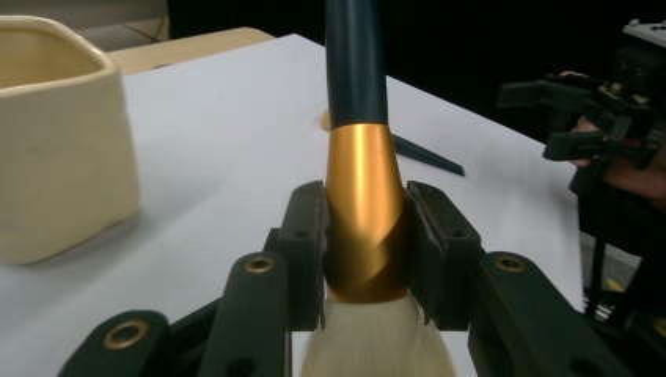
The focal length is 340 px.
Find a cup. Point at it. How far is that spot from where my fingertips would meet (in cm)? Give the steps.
Where the fingertips would meet: pixel (362, 211), depth ≈ 11.4 cm
Cup: pixel (57, 132), depth ≈ 16.2 cm
Forward = object depth − fingertip depth = 16.2 − 11.4 = 4.8 cm
Right of the fingertips ≈ -14.2 cm
Down from the fingertips ≈ -3.4 cm
Total distance = √(forward² + right² + down²) = √(4.8² + (-14.2)² + (-3.4)²) = 15.4 cm
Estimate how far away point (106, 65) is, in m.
0.17
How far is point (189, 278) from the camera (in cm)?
21.5
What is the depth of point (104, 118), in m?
0.18
